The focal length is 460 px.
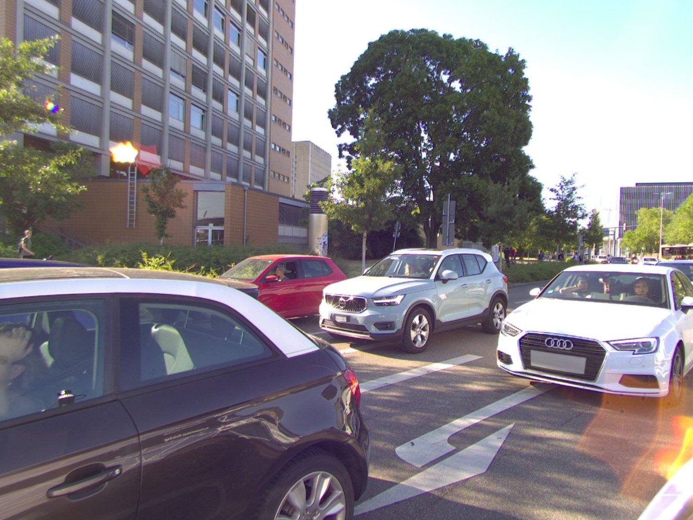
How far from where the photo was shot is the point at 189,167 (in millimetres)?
42602

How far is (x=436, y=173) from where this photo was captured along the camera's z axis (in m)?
33.9

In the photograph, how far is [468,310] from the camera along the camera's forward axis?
8289mm

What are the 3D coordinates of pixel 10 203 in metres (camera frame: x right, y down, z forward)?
(-18.48, -2.96, 24.03)

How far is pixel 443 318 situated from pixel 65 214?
2400cm

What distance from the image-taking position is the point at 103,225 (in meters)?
28.2

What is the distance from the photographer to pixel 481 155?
32.8 meters

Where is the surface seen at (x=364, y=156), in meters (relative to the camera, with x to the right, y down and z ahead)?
(0.56, -3.24, 14.80)

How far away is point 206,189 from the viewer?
27.4 m

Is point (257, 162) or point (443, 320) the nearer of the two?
point (443, 320)

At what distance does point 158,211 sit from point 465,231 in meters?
34.6

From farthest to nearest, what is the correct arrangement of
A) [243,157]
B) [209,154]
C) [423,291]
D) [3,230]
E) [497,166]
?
[243,157]
[209,154]
[497,166]
[3,230]
[423,291]

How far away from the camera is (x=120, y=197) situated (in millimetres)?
27978

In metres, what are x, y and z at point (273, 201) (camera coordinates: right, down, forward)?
(-5.15, -4.02, 31.97)

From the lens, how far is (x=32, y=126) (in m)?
9.40

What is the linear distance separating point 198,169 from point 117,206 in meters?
16.9

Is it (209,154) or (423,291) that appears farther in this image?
(209,154)

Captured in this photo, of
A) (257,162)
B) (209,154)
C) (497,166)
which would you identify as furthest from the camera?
(257,162)

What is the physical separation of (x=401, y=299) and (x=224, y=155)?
148 ft

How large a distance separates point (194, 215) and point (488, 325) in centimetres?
2232

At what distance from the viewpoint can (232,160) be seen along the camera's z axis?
5031 centimetres

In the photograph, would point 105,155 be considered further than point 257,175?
No

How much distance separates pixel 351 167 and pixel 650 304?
447 inches
